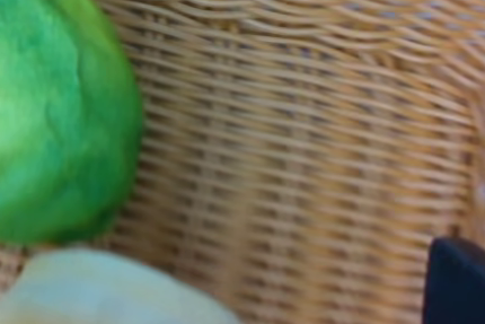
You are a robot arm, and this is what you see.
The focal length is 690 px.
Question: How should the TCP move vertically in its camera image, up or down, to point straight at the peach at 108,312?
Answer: down

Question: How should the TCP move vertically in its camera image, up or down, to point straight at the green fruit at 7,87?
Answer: up

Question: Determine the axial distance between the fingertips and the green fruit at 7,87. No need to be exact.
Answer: 59 mm

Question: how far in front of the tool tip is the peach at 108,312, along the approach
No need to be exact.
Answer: 27 mm

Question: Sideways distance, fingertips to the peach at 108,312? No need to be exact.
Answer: left by 10 mm

